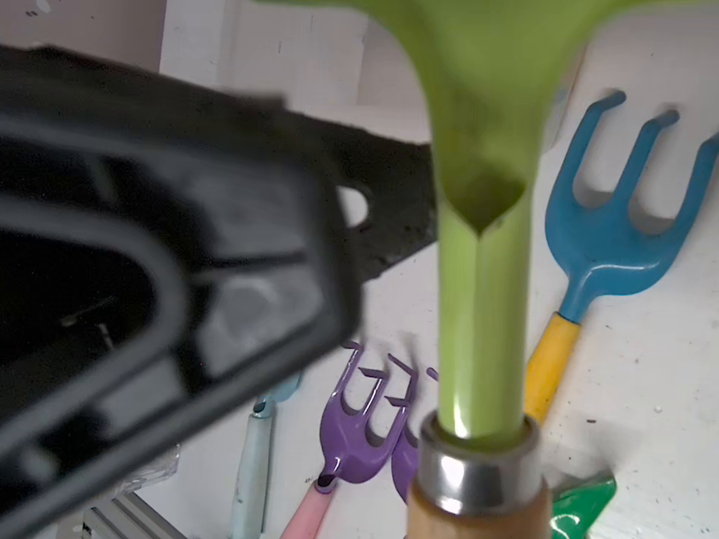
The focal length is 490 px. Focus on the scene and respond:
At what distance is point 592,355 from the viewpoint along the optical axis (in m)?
0.24

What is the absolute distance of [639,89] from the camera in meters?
0.24

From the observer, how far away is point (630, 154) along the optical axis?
240mm

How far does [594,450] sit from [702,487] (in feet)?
0.18

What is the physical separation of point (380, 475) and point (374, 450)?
0.062 ft

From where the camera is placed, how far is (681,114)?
0.23 m

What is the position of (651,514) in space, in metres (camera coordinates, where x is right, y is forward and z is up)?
(0.148, 0.212, -0.116)

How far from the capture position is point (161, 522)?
0.53 m

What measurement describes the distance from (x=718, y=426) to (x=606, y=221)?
0.11 metres

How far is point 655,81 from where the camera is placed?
235mm

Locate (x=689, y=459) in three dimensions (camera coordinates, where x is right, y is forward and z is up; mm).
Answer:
(161, 203, -86)

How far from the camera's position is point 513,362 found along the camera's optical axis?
0.06m

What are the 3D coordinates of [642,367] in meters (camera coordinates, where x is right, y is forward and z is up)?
(0.146, 0.224, -0.047)

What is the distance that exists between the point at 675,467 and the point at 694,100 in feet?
0.56

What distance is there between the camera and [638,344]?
0.23 meters

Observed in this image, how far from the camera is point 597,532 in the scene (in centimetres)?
22.9
